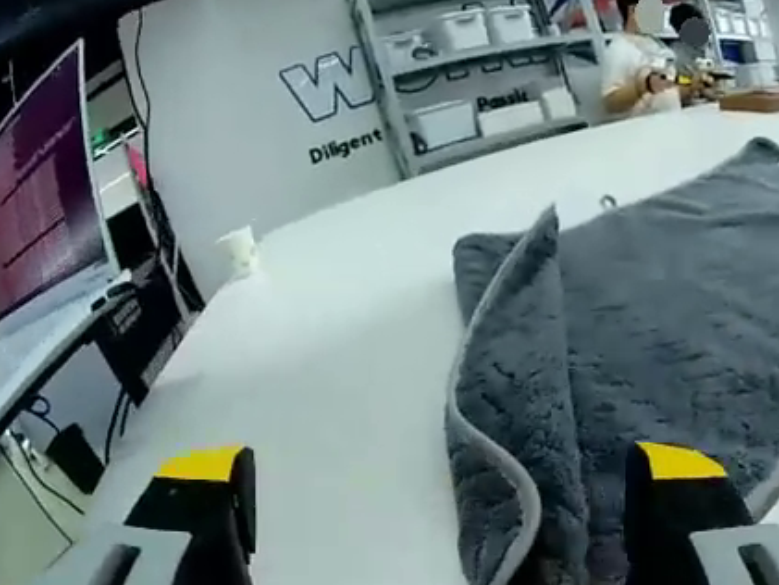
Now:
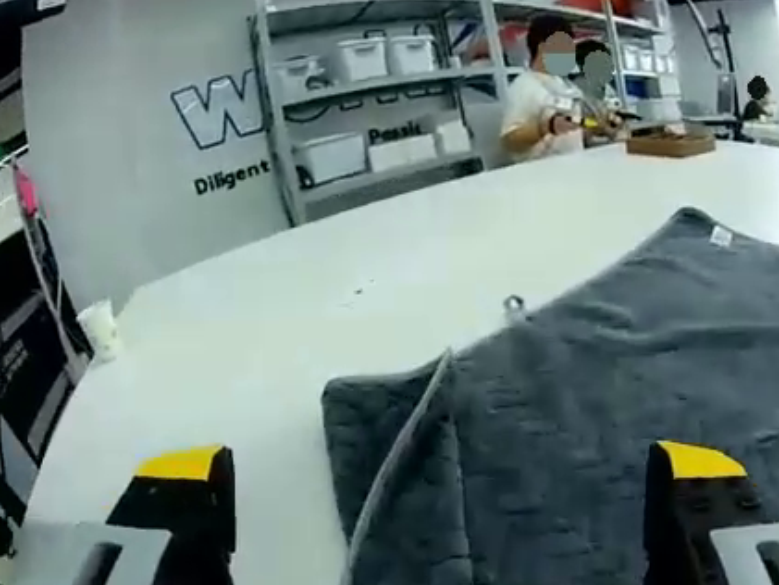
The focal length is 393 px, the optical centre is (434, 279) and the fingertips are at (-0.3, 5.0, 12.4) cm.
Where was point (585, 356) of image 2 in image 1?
[663, 228]
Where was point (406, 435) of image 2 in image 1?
[519, 251]
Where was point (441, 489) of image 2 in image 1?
[544, 290]
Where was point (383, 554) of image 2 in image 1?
[498, 325]
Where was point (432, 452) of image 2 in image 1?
[538, 270]
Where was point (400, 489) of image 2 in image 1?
[514, 290]
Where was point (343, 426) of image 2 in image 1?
[470, 262]
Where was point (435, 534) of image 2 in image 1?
[539, 315]
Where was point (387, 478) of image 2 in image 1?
[503, 277]
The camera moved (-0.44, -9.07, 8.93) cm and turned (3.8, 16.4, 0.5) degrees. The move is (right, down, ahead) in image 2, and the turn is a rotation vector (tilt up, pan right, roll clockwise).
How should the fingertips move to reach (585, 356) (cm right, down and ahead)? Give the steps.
In image 1: (663, 228)
Lens distortion: too large to triangulate
Depth by eye ~ 30.2 cm
Right of the camera ~ 12.4 cm
Down from the camera ~ 6.3 cm
From the fingertips = (right, down, depth) - fingertips = (12.4, 6.3, 30.2) - (-0.3, 5.0, 12.4) = (12.7, 1.3, 17.8) cm
Would closing now pinch that exact spot? no
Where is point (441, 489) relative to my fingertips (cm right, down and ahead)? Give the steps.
In image 1: (544, 290)
Lens distortion: too large to triangulate
Depth by eye ~ 19.4 cm
Right of the camera ~ 0.4 cm
Down from the camera ~ 11.6 cm
From the fingertips = (right, down, depth) - fingertips = (0.4, 11.6, 19.4) - (-0.3, 5.0, 12.4) = (0.7, 6.6, 7.0) cm
Would closing now pinch that exact spot? no
